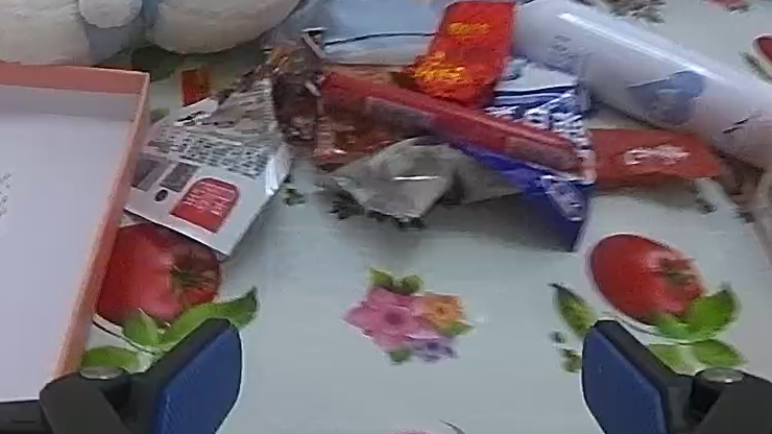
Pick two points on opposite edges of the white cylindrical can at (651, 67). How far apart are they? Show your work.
Real size ≈ 5.9 cm
Opposite edges: (631, 115), (665, 37)
Size in pixels = sqrt((665 - 631)^2 + (115 - 37)^2) = 85 px
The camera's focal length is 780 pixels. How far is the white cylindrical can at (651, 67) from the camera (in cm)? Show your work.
Depth = focal length * real size / size in pixels = 780 * 5.9 / 85 = 54.1 cm
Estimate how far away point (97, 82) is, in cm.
41.9
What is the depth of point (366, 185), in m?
0.39
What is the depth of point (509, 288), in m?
0.39
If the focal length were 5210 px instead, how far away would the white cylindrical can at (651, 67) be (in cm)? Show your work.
Depth = focal length * real size / size in pixels = 5210 * 5.9 / 85 = 361.6 cm
